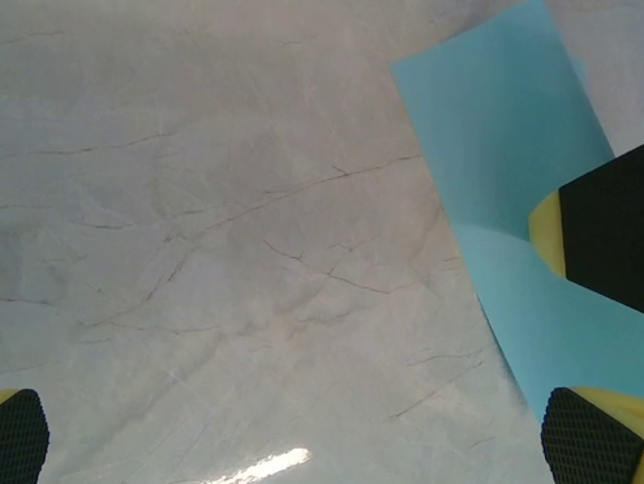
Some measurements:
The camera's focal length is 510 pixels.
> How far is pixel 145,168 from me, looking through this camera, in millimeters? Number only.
155
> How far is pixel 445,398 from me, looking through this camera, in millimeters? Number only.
229
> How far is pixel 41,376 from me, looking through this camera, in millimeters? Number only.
136
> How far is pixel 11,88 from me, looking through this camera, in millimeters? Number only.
133
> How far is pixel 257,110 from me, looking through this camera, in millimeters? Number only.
179
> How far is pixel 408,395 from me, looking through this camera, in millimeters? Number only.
216
